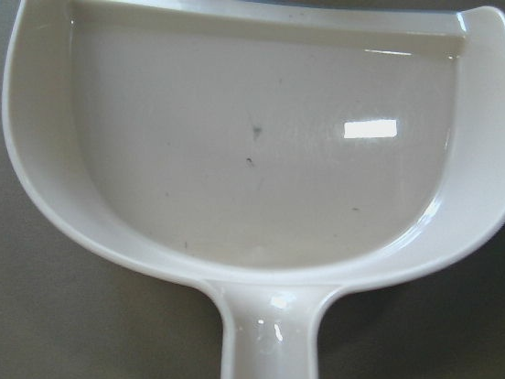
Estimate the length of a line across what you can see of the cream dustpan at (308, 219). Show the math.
Physical size ~ 18.3 cm
Edge pixels: (49, 219), (504, 219)
Size in the image = 504 - 49 = 455 px
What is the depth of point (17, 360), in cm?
18.9
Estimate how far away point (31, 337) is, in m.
0.192
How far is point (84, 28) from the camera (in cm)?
22.5
